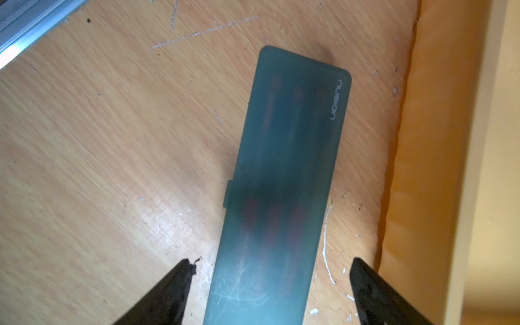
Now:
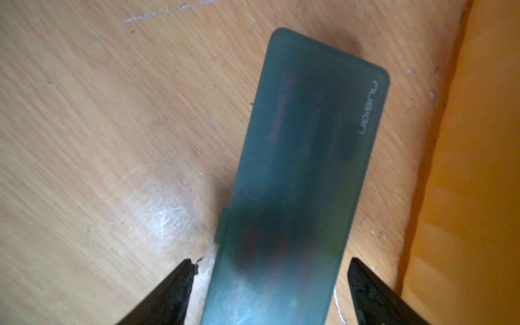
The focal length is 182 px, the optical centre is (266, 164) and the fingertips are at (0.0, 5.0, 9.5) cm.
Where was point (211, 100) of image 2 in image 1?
[217, 102]
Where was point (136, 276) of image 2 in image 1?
[161, 243]
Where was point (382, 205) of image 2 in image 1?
[359, 181]
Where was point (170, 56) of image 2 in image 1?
[186, 70]
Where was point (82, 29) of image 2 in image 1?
[122, 55]
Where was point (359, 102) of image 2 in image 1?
[329, 96]
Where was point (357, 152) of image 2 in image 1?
[330, 134]
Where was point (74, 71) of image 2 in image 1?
[116, 85]
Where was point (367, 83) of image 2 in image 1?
[334, 82]
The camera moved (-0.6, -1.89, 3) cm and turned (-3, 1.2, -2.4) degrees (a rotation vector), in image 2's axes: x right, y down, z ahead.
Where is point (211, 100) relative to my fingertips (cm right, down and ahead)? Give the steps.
In image 1: (217, 102)
Lens distortion: small
With the camera's turn undone = (217, 102) rotated by (3, -1.2, 2.4) degrees = (215, 89)
Parallax in y = 89 - 100 = -11 px
Pixels from centre = 89 - 164 = -75 px
Depth = (focal length * move down - pixels from centre * move ahead) / parallax = (182 * (-1.89) - (-75) * 3) / (-11) = (-343.98 - (-225)) / (-11) = -118.98 / (-11) = 10.8 cm
Right of the camera ≈ -3.3 cm
Down from the camera ≈ -3.6 cm
From the fingertips = (right, down, depth) - fingertips = (-3.3, -3.6, 10.8) - (0.0, 5.0, 9.5) = (-3.3, -8.6, 1.3) cm
Between the fingers? no
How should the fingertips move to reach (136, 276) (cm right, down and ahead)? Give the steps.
In image 1: (161, 243)
Lens distortion: small
With the camera's turn undone = (161, 243) rotated by (3, -1.2, 2.4) degrees = (155, 228)
Parallax in y = 228 - 276 = -48 px
Pixels from centre = 228 - 164 = 64 px
Depth = (focal length * move down - pixels from centre * move ahead) / parallax = (182 * (-1.89) - 64 * 3) / (-48) = (-343.98 - 192) / (-48) = -535.98 / (-48) = 11.2 cm
Right of the camera ≈ -8.0 cm
Down from the camera ≈ 6.5 cm
From the fingertips = (right, down, depth) - fingertips = (-8.0, 6.5, 11.2) - (0.0, 5.0, 9.5) = (-8.0, 1.5, 1.7) cm
Between the fingers? no
